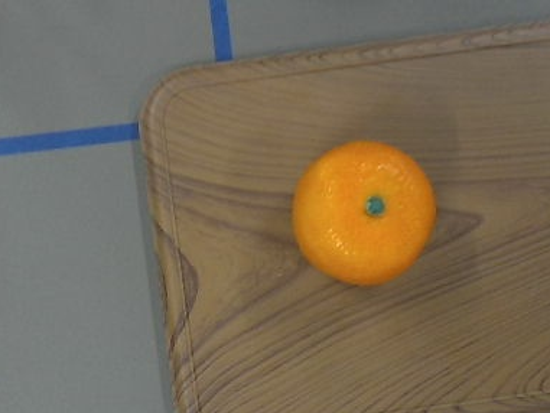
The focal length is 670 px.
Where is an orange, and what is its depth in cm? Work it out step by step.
Pixel: (363, 212)
Endpoints: (329, 273), (396, 149)
Apparent size = √((396 - 329)² + (273 - 149)²) = 141 px
Real size ≈ 7.0 cm
Distance = focal length × real size / apparent size = 670 × 7.0 / 141 = 33.3 cm
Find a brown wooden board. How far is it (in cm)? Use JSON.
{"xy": [549, 299], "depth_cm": 37.9}
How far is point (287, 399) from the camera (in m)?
0.37
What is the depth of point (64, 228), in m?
0.39
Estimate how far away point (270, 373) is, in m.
0.37
